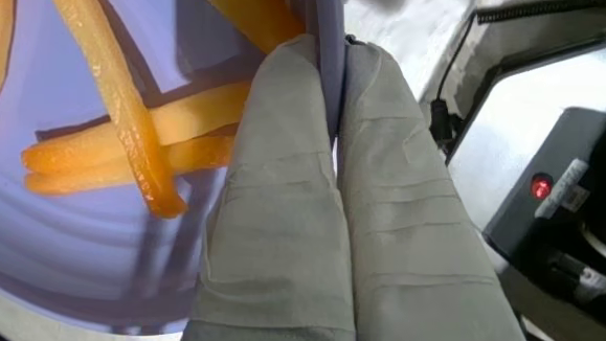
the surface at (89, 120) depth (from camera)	18.2 cm
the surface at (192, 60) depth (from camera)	15.9 cm
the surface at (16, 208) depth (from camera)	19.7 cm
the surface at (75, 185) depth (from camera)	18.0 cm
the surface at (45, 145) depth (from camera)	18.2 cm
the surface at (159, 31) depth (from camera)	16.0 cm
